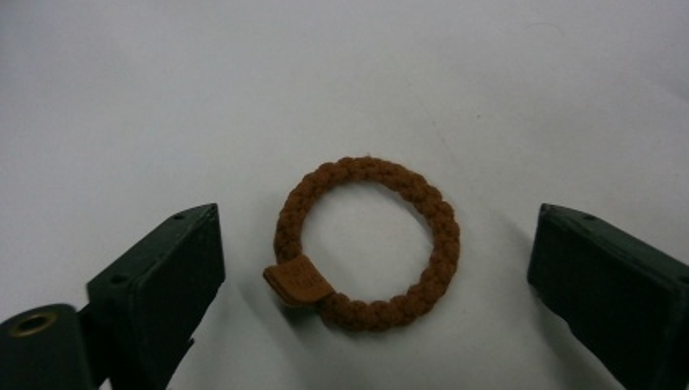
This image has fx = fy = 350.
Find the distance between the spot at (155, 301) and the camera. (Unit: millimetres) 62 mm
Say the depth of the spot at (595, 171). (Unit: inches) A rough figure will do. 4 in
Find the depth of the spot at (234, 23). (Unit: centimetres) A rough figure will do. 16 cm
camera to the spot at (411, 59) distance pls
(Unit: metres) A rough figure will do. 0.14 m
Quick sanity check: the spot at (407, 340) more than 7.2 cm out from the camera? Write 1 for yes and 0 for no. 1
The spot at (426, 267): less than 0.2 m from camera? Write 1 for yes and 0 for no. 1
